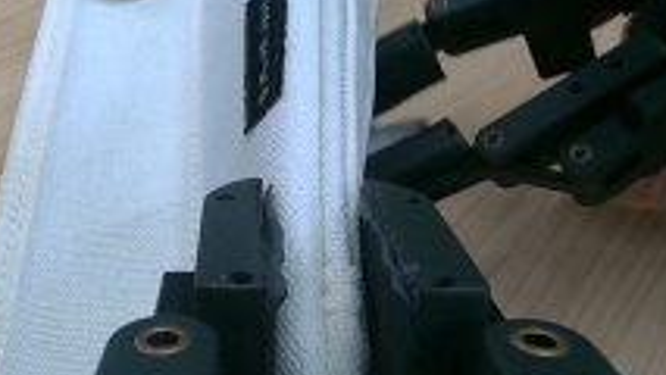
Of the point at (414, 264) and the point at (630, 351), which sits deeper in the scene? Answer in a sentence.
I think the point at (630, 351).
Tell me the distance from the viewpoint to the point at (451, 173). Answer in a sentence.
I'd say 7.6 inches.
Between the point at (520, 154) and the point at (429, 26), what's closest to the camera? Answer in a sentence.
Pretty sure it's the point at (520, 154).
How far away from the viewer does the point at (126, 170) sit? Tell me briefly.
Roughly 7.7 inches.
